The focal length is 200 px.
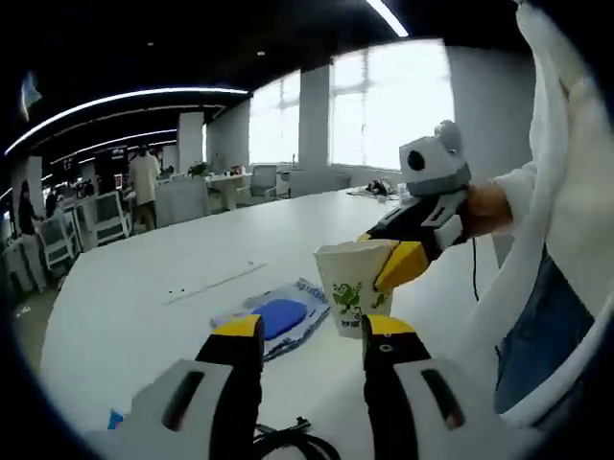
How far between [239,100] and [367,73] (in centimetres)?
372.5

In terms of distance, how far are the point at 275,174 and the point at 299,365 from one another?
3.03 metres

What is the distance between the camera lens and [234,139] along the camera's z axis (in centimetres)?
479.7

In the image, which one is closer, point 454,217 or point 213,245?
point 454,217

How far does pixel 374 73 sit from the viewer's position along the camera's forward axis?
6.730 ft

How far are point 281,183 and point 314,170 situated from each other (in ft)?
1.87

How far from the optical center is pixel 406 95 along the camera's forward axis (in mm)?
1879

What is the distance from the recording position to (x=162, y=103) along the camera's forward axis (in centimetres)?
326.4

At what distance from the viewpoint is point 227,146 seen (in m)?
5.08

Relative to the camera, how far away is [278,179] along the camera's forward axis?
10.500ft

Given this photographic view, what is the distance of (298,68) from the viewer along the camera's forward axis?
2.83m

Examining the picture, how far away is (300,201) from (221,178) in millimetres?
2473

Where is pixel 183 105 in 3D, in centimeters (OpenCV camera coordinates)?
(-338.9, -315.7, 373.6)

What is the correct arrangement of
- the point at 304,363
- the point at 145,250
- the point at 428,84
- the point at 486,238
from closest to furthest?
the point at 304,363 < the point at 145,250 < the point at 486,238 < the point at 428,84

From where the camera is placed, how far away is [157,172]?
1.96m

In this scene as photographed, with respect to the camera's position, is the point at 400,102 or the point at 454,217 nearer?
the point at 454,217

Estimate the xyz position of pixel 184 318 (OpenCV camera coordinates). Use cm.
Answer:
(-25.0, 17.7, 30.4)

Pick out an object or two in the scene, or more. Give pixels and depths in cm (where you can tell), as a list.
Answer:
- white table [144, 316]
- white power strip [213, 283]: 42.2 cm
- blue-and-white flat packet [278, 316]: 32.3 cm
- black cable [288, 441]
